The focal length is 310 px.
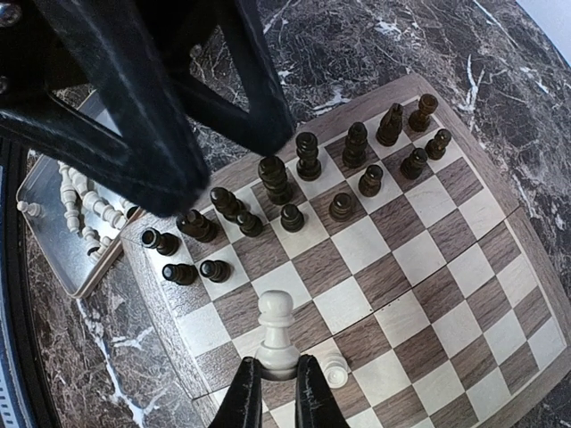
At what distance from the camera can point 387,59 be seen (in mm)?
262

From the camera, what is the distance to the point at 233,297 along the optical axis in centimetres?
20.1

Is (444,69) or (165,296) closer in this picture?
(165,296)

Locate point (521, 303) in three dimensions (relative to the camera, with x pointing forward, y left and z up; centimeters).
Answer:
(16.8, -17.9, -6.5)

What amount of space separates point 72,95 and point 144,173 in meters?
0.37

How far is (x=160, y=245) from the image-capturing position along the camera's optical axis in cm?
20.0

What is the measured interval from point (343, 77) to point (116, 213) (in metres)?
0.24

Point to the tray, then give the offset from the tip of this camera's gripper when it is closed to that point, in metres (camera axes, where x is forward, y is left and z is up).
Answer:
[49, 254], offset (0.156, 0.231, 0.011)

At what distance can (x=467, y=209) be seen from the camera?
0.634ft

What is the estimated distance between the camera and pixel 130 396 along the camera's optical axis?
8.43 inches

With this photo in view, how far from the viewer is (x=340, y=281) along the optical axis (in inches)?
7.65

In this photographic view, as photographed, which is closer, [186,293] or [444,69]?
[186,293]

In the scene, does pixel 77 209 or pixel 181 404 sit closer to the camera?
pixel 181 404

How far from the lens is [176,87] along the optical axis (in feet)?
0.35

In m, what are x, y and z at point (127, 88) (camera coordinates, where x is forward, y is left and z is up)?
(0.047, 0.027, 0.022)

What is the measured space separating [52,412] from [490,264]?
430 mm

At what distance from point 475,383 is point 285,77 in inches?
11.85

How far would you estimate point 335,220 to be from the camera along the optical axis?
0.669ft
